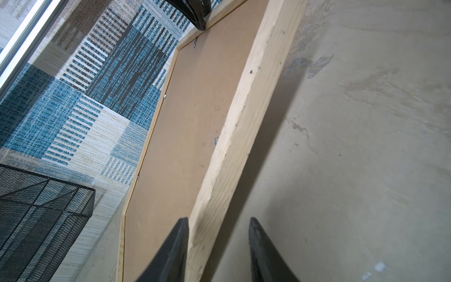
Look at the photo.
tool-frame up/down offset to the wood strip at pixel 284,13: up: 4 inches
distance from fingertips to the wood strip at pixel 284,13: 5 inches
